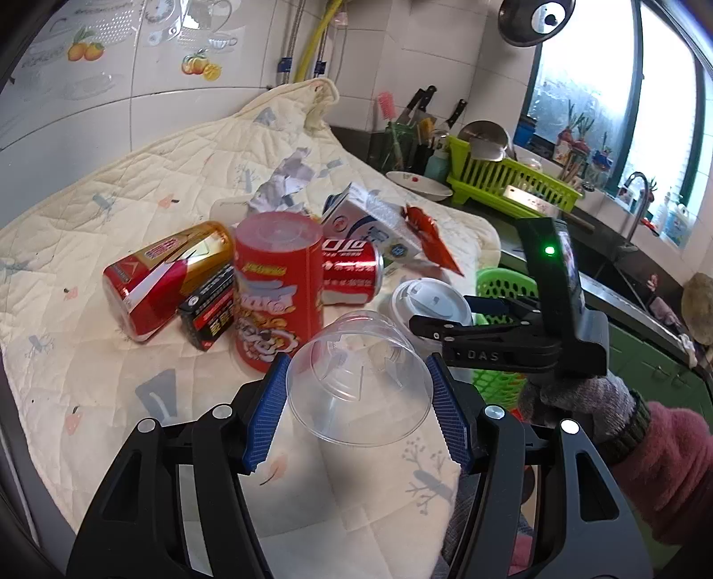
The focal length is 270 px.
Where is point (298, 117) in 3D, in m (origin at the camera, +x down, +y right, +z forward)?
(-0.344, -0.121, 0.470)

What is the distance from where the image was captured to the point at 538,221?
145mm

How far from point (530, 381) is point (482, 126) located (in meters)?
0.723

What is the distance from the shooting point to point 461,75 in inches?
28.00

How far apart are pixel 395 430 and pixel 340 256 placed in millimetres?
165

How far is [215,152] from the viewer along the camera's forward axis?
15.77 inches

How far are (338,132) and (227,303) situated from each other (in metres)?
0.747

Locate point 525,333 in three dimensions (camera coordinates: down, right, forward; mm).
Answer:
(31, 113, 161)

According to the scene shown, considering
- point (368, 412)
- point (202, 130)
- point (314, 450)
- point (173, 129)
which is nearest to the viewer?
point (368, 412)

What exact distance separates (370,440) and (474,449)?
74mm

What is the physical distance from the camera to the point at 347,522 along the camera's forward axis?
127 mm

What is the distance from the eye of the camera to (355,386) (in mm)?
146

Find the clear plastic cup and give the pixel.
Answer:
(358, 378)

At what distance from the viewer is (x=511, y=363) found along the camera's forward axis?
0.509 feet

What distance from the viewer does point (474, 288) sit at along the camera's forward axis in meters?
0.372

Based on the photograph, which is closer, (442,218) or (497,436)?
(497,436)

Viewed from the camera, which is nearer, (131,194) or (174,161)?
(131,194)

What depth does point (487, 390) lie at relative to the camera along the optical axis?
406 mm
